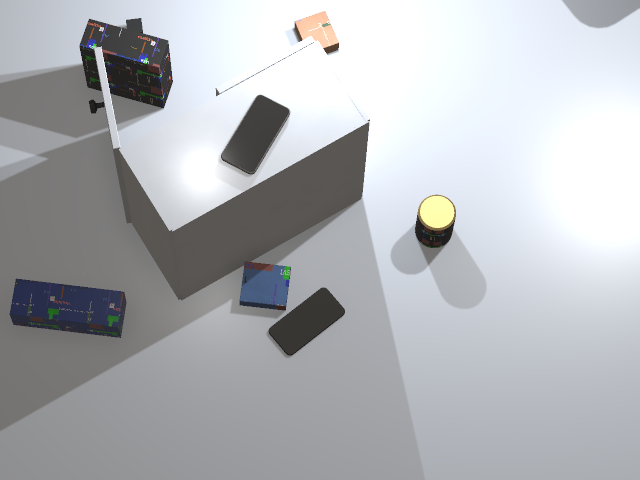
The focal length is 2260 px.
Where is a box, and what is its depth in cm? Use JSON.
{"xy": [318, 31], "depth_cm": 455.5}
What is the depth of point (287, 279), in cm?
438.4
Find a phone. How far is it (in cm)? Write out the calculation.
Location: (255, 134)
Opposite edges: (236, 167), (275, 101)
Size in the image = √((275 − 236)² + (167 − 101)²) = 77 px
True size ≈ 14.6 cm
Depth = focal length × true size ÷ size in the image = 2260 × 14.6 ÷ 77 = 428.5 cm
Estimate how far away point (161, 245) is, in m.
4.217
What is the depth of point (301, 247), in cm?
443.7
